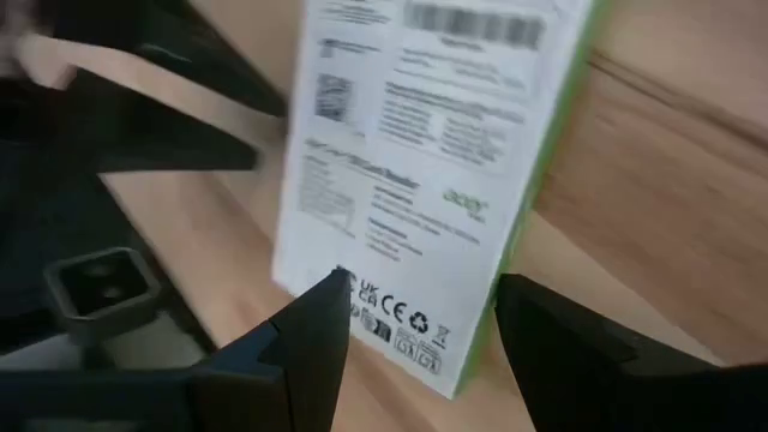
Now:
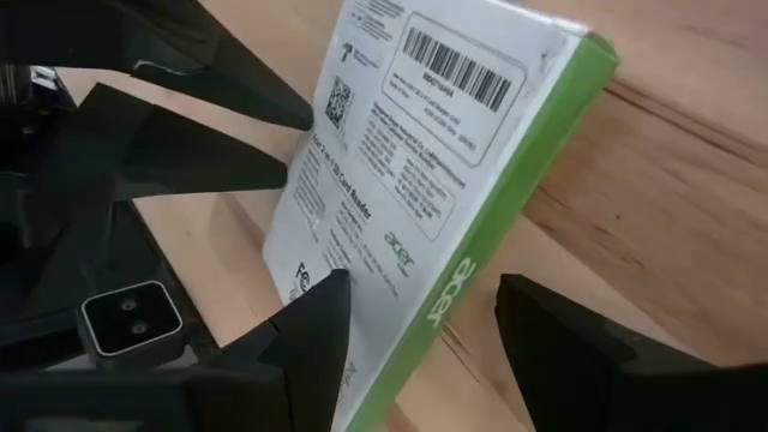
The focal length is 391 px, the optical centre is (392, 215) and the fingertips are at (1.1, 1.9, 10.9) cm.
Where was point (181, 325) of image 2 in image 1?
[155, 291]
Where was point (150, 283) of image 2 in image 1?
[122, 250]
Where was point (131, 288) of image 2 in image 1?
[103, 255]
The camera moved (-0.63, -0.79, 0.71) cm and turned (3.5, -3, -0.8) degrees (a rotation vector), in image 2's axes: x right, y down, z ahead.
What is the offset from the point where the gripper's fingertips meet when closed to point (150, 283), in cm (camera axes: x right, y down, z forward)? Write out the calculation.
Match in image 1: (122, 250)
Lens distortion: small
Corrected for the turn = (122, 250) rotated by (-3.5, 3, 0.8) degrees = (149, 269)
Disparity in y = 269 − 283 = -14 px
Pixels from centre = 269 − 215 = 54 px
Depth = (focal length × move down − pixels from centre × move ahead) ÷ disparity = (391 × (-0.79) − 54 × 0.71) ÷ (-14) = (-308.89 − 38.34) ÷ (-14) = -347.23 ÷ (-14) = 24.8 cm
Right of the camera ≈ -15.5 cm
Down from the camera ≈ 4.4 cm
Offset = (right, down, depth) − fingertips = (-15.5, 4.4, 24.8) − (1.1, 1.9, 10.9) = (-16.6, 2.5, 13.9) cm
If I closed now, would that point be between the fingertips? no
